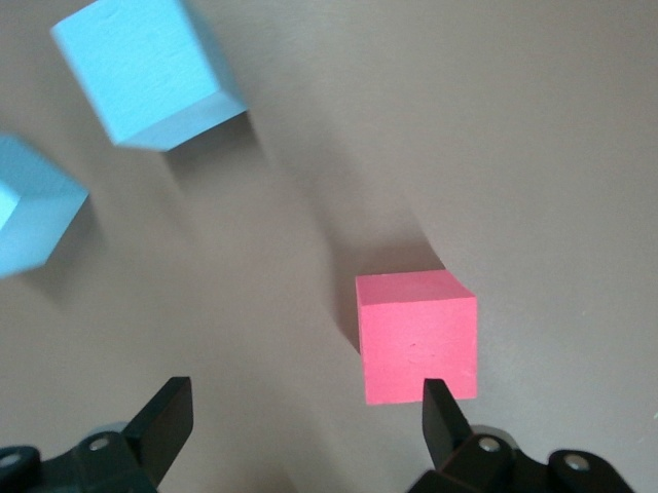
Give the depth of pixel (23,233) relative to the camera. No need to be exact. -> That's 23 centimetres.
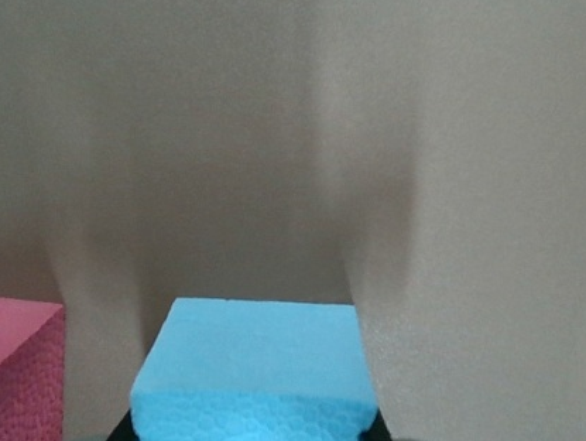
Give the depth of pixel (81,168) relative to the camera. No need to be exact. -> That's 17 centimetres.
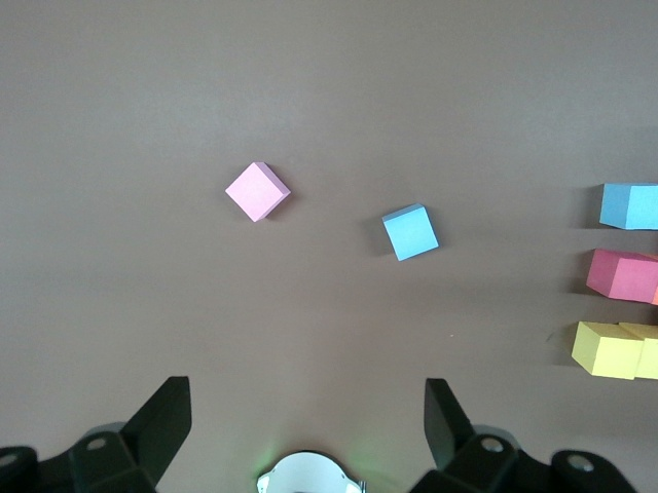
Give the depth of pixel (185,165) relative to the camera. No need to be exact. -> That's 62 centimetres.
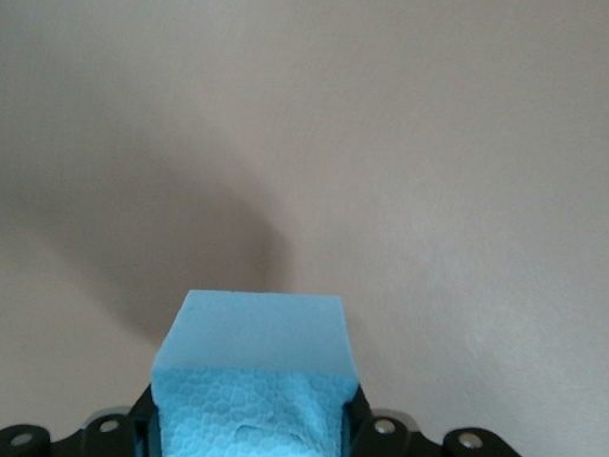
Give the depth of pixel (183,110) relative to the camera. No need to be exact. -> That's 20 centimetres.
